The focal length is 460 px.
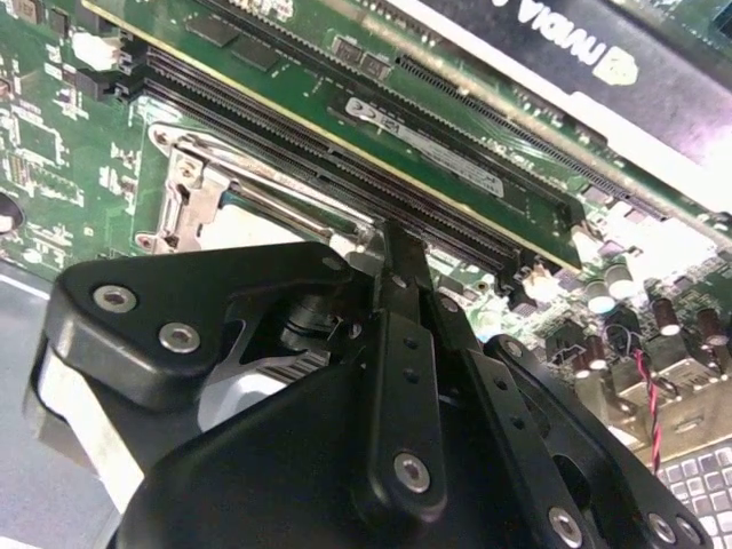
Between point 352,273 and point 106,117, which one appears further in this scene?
point 106,117

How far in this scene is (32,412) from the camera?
8.1 cm

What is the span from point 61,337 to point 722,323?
0.645ft

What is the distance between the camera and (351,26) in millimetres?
121

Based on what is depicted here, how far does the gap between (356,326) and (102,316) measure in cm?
6.1

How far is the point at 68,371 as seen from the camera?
0.07 meters

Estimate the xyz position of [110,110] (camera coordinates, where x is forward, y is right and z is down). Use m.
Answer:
(0.153, -0.087, -0.055)

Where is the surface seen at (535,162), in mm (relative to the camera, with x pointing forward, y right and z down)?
(136, 52, -33)

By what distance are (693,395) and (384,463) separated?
6.23 inches

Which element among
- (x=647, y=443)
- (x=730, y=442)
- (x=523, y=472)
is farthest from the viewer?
(x=647, y=443)

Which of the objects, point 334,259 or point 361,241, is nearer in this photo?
point 334,259

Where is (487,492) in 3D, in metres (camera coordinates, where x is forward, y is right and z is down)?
(0.076, 0.021, 0.037)

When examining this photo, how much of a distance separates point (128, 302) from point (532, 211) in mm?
104

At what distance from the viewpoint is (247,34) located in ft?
0.39

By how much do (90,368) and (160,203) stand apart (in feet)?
0.40

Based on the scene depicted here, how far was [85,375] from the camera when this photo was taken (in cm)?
7.0

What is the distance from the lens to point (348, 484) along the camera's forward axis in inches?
2.61

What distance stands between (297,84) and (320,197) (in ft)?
0.16

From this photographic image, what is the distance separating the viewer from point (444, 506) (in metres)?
0.06

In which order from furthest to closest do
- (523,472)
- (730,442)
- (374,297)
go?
(730,442), (374,297), (523,472)

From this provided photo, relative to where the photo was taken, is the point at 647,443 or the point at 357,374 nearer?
the point at 357,374

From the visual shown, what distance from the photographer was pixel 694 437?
0.16 metres

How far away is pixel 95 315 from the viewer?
6.8 centimetres
